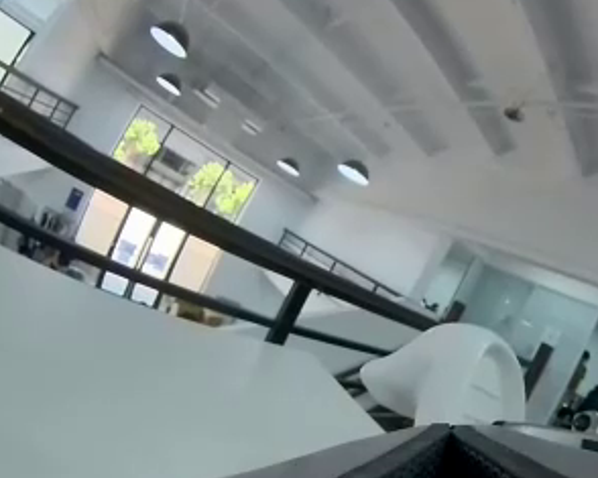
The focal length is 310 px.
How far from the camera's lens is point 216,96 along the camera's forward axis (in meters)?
7.268

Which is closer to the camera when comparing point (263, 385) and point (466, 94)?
point (263, 385)

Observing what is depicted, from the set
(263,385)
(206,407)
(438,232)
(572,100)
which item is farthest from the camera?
(438,232)

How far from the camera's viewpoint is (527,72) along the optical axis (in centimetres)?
290.4

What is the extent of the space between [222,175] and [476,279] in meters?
6.706

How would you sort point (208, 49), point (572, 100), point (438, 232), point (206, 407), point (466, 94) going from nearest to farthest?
point (206, 407), point (572, 100), point (466, 94), point (438, 232), point (208, 49)

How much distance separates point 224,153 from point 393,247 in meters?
4.762

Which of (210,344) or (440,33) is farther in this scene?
(440,33)

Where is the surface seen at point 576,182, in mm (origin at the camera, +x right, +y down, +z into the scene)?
(3937, -1029, 3285)

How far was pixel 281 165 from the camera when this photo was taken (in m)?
8.036

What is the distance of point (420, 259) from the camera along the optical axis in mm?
5396

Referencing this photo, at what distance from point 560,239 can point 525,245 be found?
541mm

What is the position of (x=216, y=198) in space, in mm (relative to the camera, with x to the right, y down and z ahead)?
(-2108, -1028, 8498)

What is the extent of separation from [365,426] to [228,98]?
7770 mm

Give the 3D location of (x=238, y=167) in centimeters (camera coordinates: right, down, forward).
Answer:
(-156.0, -179.0, 842.9)

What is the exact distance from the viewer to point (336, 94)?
6.058 metres

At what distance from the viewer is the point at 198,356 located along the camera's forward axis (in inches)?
31.13

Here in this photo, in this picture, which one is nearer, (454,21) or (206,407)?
(206,407)

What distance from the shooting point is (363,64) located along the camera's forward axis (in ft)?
16.368

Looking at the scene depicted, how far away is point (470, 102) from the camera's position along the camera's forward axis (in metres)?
3.969

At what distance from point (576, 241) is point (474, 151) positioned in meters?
2.731

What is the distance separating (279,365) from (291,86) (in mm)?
6565

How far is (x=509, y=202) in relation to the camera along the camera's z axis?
4.141 m
